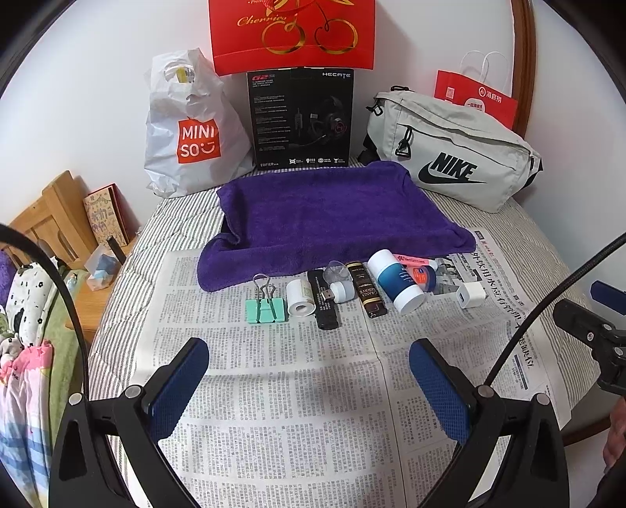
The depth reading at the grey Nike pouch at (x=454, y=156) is 14.4 inches.
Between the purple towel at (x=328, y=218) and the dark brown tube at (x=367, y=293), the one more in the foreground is the dark brown tube.
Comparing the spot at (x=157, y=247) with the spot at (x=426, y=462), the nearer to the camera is the spot at (x=426, y=462).
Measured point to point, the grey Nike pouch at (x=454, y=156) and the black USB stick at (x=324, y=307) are 15.3 inches apart.
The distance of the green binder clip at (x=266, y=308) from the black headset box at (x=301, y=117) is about 15.5 inches.
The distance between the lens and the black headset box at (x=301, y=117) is 16.4 inches.
